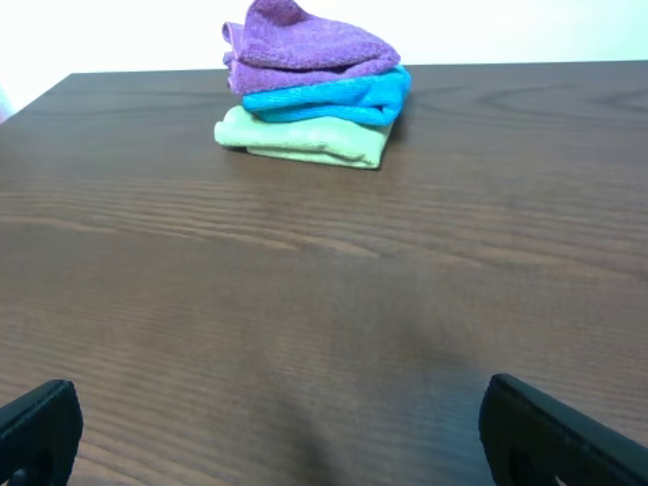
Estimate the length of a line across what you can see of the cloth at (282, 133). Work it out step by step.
True size: about 16.1 cm
Edges: (215, 125), (382, 147)
Size in pixels = sqrt((382 - 215)^2 + (147 - 125)^2) = 168 px
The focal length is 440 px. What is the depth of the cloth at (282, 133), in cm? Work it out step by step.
Distance = focal length * true size / size in pixels = 440 * 16.1 / 168 = 42.2 cm
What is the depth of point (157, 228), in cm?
37.1
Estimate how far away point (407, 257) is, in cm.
31.2
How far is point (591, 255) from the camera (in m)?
0.293
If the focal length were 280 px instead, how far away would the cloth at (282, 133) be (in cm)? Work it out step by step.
Distance = focal length * true size / size in pixels = 280 * 16.1 / 168 = 26.8 cm
